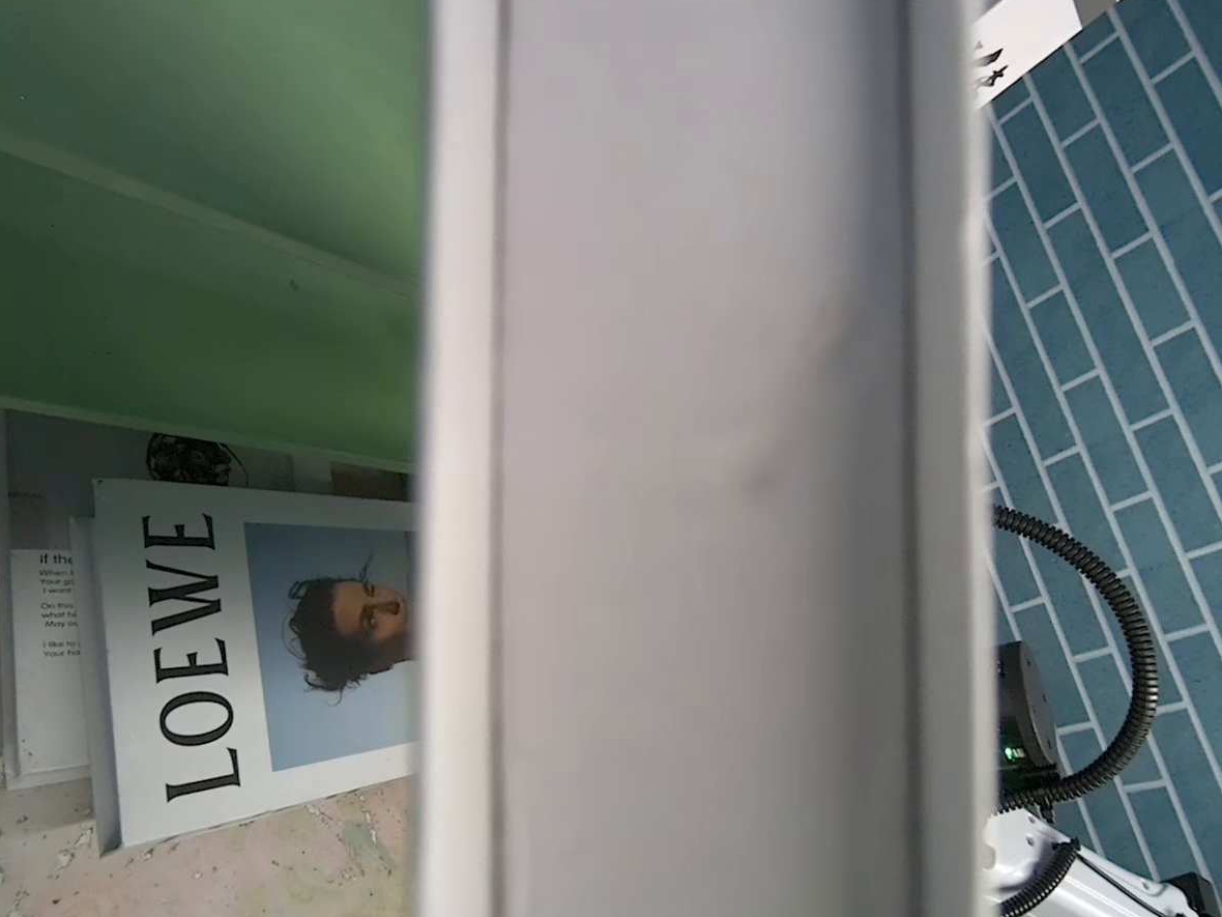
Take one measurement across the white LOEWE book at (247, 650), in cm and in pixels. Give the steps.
Actual size ≈ 17.1 cm
Edge pixels: (244, 490), (251, 816)
Size in the image = sqrt((251 - 244)^2 + (816 - 490)^2) = 326 px
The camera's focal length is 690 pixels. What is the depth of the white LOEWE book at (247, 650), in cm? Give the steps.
Depth = focal length * actual size / size in the image = 690 * 17.1 / 326 = 36.2 cm
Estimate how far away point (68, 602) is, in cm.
40.0
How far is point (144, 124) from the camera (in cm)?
23.9
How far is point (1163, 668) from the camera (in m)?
0.679
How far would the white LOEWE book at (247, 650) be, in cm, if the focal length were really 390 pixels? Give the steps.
Depth = focal length * actual size / size in the image = 390 * 17.1 / 326 = 20.5 cm
